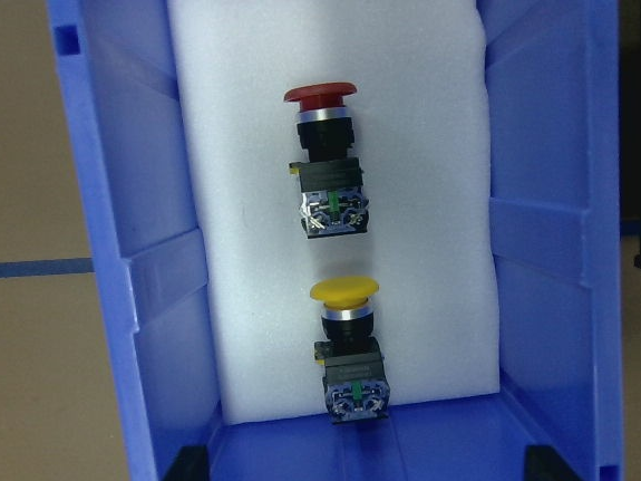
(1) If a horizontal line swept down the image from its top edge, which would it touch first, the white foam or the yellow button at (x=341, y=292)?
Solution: the white foam
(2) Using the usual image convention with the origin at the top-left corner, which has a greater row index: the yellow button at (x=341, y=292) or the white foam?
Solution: the yellow button
